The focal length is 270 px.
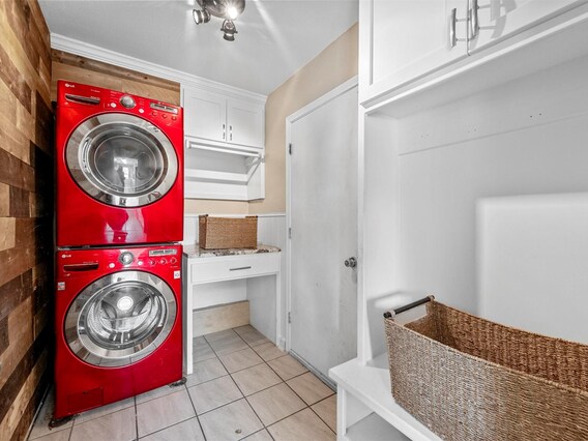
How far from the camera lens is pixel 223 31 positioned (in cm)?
180

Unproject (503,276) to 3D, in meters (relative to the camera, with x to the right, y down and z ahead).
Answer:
(0.75, 0.20, 0.96)

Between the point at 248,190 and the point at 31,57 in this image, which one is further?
the point at 248,190

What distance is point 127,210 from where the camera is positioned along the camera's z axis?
170cm

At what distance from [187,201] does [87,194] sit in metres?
1.05

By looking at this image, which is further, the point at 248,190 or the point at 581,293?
the point at 248,190

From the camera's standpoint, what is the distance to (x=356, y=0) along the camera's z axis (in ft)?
5.08

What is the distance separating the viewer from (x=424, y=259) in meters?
1.17

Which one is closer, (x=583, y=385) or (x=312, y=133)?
(x=583, y=385)

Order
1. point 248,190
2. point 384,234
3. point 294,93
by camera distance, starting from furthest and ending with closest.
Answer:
point 248,190, point 294,93, point 384,234

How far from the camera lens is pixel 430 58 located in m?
0.85

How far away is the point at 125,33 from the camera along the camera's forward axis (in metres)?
1.88

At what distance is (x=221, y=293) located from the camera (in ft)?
9.09

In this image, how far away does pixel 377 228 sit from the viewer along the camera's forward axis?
1173mm

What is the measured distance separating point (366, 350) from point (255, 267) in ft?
4.28

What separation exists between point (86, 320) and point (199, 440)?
922mm

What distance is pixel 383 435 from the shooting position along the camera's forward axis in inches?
39.7

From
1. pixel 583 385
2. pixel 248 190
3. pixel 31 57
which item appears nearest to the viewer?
pixel 583 385

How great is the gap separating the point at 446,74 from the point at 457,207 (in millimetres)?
503

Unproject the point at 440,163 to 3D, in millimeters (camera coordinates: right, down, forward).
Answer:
(609, -238, 1119)

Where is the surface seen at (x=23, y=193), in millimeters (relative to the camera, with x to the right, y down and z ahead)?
(-1321, -134, 1351)

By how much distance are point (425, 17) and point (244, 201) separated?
2359 mm

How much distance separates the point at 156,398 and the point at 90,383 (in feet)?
1.27
